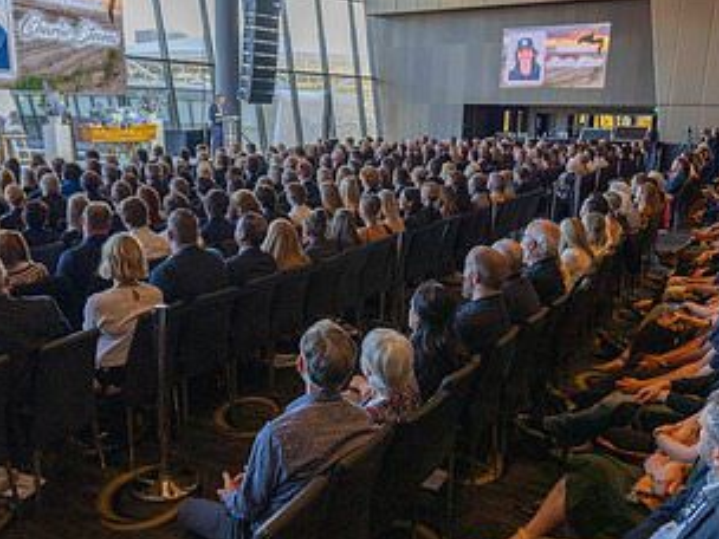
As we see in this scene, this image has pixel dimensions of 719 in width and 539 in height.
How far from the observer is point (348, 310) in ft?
18.4

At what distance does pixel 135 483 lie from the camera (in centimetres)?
328

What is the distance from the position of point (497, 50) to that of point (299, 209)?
15.1 m

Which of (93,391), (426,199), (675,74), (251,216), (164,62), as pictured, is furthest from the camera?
(675,74)

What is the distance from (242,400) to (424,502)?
63.5 inches

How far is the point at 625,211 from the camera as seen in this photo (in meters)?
6.08

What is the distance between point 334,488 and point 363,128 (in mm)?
19860

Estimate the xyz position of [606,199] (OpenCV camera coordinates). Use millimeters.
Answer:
(2231, -633, 5881)

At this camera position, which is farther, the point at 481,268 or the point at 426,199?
the point at 426,199

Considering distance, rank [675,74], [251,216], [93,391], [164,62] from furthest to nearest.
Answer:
[675,74], [164,62], [251,216], [93,391]

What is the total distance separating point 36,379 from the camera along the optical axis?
9.12 ft

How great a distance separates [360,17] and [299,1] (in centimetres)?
379

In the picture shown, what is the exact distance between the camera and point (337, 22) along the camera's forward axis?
19407mm

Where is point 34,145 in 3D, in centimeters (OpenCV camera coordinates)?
(-570, -218, 1142)

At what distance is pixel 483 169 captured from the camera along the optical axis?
11.0 meters

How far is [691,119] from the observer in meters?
16.2

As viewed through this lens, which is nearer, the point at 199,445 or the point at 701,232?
the point at 199,445

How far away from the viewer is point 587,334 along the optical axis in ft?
16.6

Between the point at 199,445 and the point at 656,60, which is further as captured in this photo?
the point at 656,60

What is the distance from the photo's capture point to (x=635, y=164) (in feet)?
44.6

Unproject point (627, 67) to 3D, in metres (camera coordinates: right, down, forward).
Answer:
(7.15, -5.39, 17.29)

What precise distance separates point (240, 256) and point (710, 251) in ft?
15.9

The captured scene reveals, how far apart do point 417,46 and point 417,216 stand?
50.0ft
